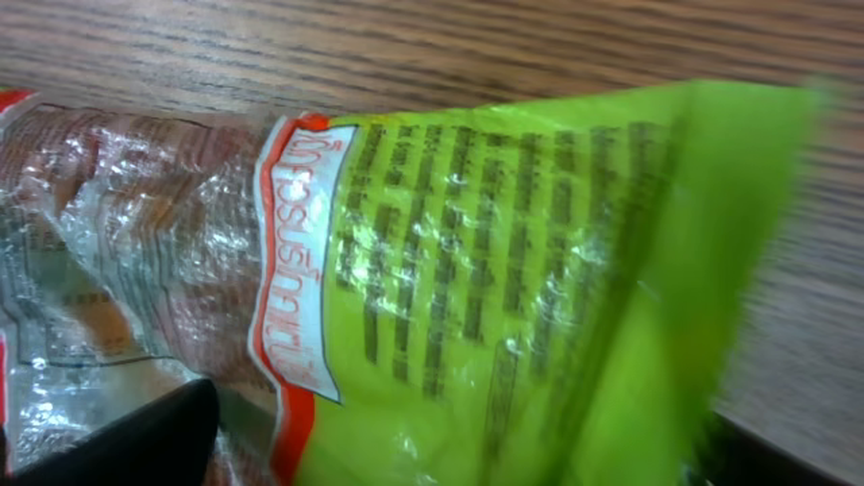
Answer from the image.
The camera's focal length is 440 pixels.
Prompt: Say the move that gets the fingers lined up with the packet at 442,282. Use centimeters. Use signs: + is left and down.
Response: (-0.3, -3.1)

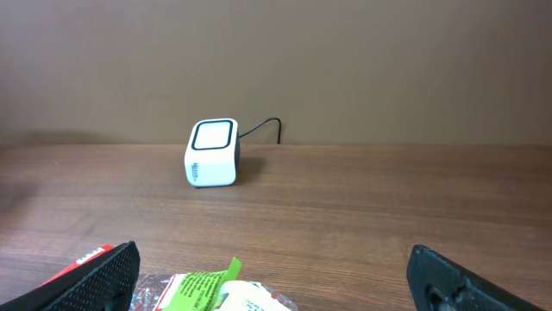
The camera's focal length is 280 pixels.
Prompt: Say the move that gets the fingers lined up with the green packet at 191,293. Use centimeters. Count left and down as positive.
Response: (+7.7, +15.4)

